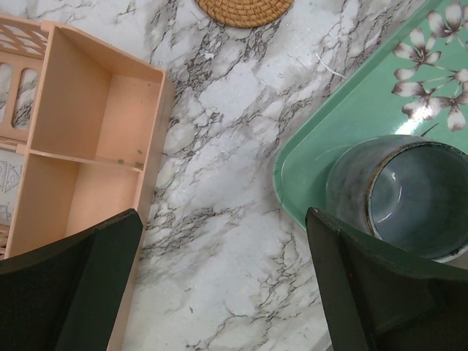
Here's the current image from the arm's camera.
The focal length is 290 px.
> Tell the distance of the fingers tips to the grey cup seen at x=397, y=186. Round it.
19cm
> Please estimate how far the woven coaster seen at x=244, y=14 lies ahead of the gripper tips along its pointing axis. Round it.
20cm
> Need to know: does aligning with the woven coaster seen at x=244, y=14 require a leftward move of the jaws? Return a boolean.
false
